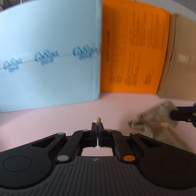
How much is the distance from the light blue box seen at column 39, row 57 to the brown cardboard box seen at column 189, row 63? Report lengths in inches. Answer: 13.0
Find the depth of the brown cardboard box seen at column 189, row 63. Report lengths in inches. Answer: 7.9
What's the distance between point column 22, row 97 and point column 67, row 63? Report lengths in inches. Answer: 4.9
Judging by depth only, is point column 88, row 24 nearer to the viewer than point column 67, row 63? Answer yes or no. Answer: yes
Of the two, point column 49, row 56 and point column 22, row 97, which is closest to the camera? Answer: point column 49, row 56
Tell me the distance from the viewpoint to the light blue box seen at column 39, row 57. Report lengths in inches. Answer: 6.9
